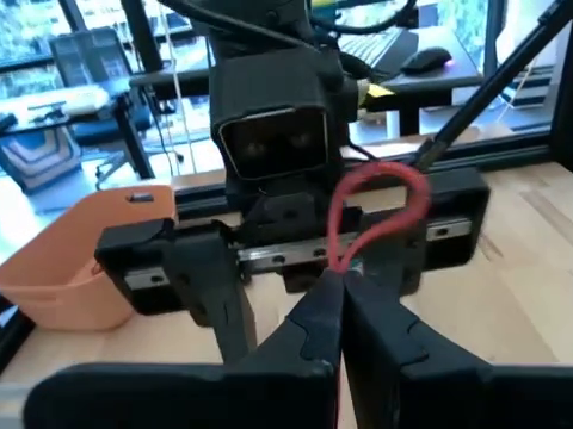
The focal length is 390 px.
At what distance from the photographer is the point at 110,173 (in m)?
2.99

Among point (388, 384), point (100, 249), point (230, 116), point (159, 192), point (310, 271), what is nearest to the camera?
point (388, 384)

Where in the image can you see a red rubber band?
(370, 215)

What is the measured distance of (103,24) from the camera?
2.89 meters

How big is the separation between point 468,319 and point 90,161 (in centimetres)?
354.3

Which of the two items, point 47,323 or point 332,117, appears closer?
point 332,117

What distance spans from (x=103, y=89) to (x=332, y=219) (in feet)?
6.72

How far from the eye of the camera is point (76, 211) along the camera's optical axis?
52.9cm

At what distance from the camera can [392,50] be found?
917 millimetres

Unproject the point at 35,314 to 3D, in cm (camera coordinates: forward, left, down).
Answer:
(41.9, 26.5, 10.5)

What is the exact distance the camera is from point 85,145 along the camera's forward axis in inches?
104.84

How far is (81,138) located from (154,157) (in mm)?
475

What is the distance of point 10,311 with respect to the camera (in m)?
0.46

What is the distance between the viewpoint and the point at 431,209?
0.544ft

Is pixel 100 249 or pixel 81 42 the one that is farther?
pixel 81 42

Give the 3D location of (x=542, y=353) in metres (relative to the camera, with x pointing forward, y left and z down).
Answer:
(0.300, -0.209, 0.114)

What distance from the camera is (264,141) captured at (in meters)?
0.16

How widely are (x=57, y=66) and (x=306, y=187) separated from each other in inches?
133.22
